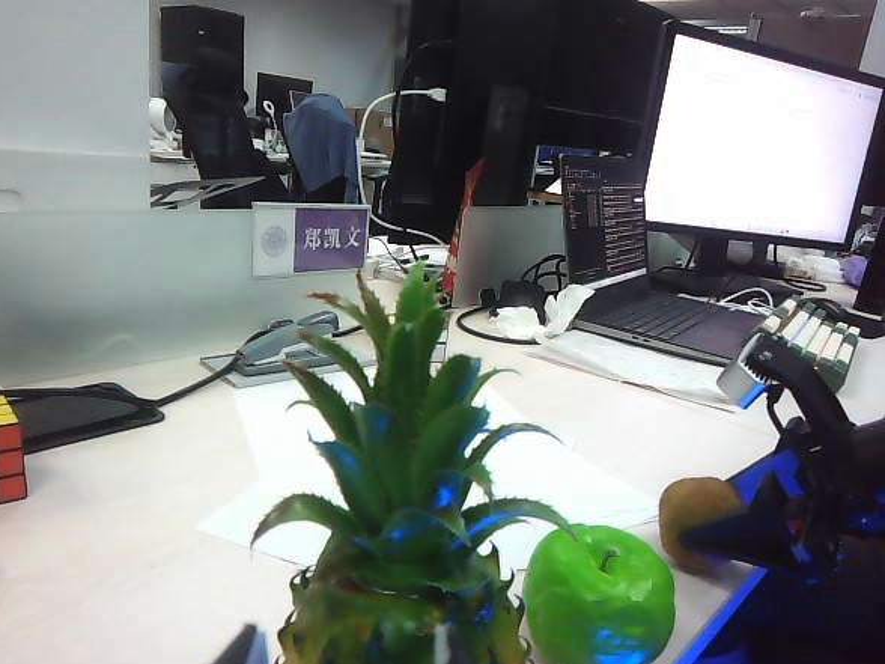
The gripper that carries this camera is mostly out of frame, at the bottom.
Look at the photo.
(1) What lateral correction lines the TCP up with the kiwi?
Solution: Right 19.0 centimetres.
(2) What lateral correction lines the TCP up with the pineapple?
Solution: Right 0.4 centimetres.
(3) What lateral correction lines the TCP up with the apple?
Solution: Right 9.7 centimetres.
